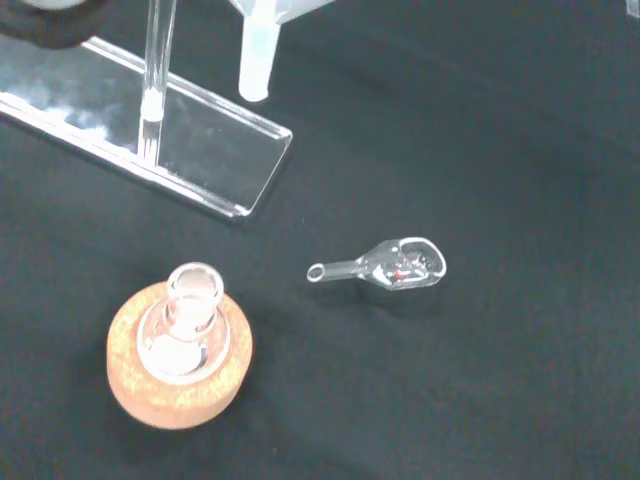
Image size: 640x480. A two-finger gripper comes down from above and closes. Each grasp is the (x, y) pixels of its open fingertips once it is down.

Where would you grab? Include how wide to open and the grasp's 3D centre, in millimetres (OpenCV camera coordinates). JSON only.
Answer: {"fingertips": [[371, 238], [391, 304]], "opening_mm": 55, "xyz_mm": [42, 21, 438]}

